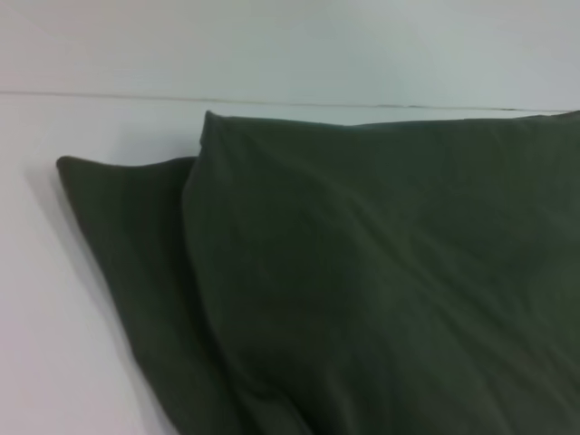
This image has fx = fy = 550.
hey which is further back, the spot at pixel (106, 421) or the spot at pixel (525, 287)
spot at pixel (525, 287)

Please compare the spot at pixel (447, 66) and the spot at pixel (350, 172) and say which is nearer to the camera.
spot at pixel (350, 172)

So how far away from us is the spot at pixel (382, 305) in this picture, in inches? Digits only.
10.9

For this image, determine the depth of the spot at pixel (518, 294). Measure in inches. Digits only.
12.8

In this picture, how far from the camera is the spot at pixel (465, 217), in inches? Digits only.
14.1

